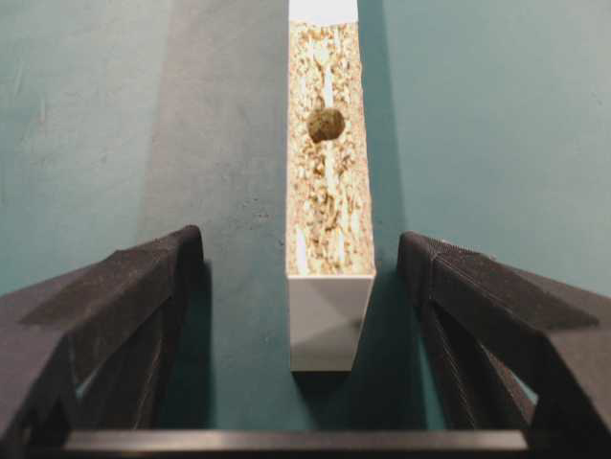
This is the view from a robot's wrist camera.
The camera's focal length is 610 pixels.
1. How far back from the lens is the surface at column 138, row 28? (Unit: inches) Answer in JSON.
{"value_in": 8.5}
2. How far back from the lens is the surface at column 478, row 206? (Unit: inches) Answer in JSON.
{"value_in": 7.3}
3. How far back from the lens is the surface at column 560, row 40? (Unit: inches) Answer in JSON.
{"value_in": 8.5}
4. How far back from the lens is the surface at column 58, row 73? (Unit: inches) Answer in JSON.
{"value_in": 8.0}
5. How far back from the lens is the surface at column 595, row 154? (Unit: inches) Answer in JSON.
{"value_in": 7.6}
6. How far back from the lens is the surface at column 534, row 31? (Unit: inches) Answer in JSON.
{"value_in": 8.6}
